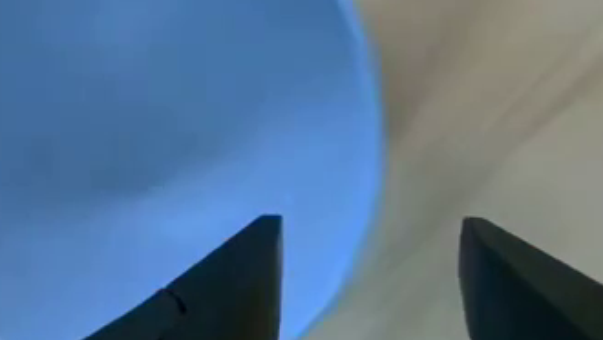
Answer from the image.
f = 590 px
how far is the lavender bowl near (105, 66) from the surface at (481, 46) in real life
Measure in mm. 125 millimetres
Report the depth value at the lavender bowl near (105, 66). Measure in mm. 203 millimetres
What is the direct line distance between the surface at (196, 284) and the surface at (169, 116) (mm)? 140 millimetres
Q: distance between the surface at (384, 103) and the surface at (501, 207) (mm)? 53 millimetres
